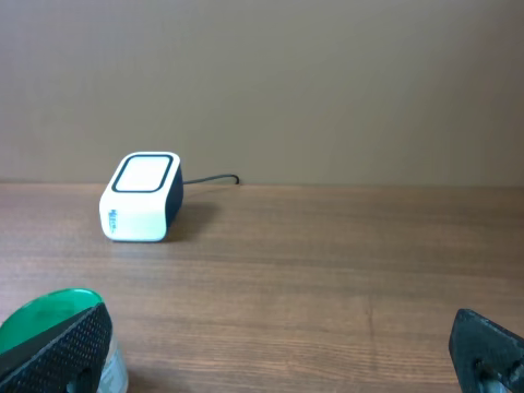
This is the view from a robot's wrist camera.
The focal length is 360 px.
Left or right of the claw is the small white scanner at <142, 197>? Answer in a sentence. With the gripper as reference, the small white scanner at <142, 197> sits to the left.
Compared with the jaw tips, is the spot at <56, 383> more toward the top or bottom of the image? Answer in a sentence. The spot at <56, 383> is nearer the bottom of the image than the jaw tips.
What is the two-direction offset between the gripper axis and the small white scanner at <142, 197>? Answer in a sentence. The alignment correction needed for the small white scanner at <142, 197> in gripper coordinates is 18.4 cm to the left and 12.4 cm down.
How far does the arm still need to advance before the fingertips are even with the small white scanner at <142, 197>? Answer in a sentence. Depth-wise, along the approach, the small white scanner at <142, 197> lies in front of the fingers by 34.9 cm.
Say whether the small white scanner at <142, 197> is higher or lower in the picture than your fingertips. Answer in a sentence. In the picture, the small white scanner at <142, 197> appears higher than the fingertips.
